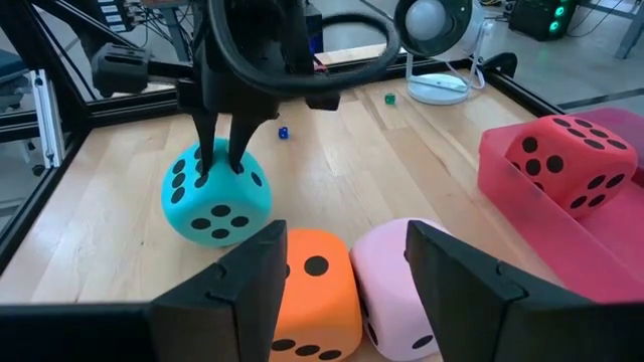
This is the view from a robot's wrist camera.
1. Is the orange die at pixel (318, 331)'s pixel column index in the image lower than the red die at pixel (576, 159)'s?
Yes
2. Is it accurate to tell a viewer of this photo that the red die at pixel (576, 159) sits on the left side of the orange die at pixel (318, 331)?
No
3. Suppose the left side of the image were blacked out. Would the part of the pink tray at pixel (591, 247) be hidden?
No
